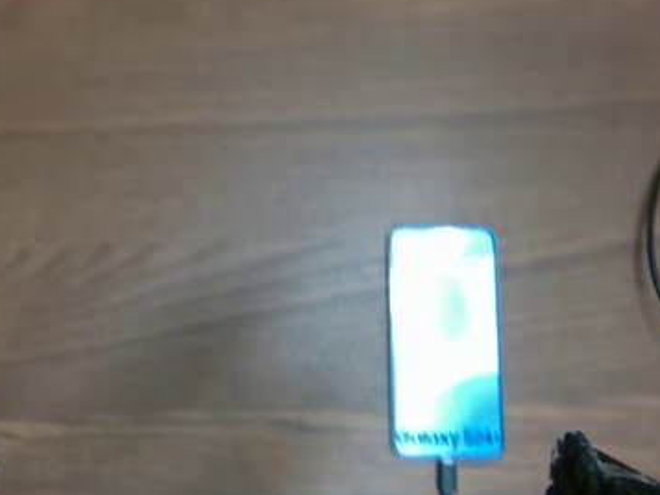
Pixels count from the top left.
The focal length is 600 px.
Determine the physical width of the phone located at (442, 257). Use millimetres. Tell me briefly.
The phone located at (442, 257): about 75 millimetres.
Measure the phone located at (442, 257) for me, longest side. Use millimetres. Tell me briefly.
Around 159 millimetres long.
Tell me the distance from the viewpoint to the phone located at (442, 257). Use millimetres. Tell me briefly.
It's roughly 420 millimetres from the lens.
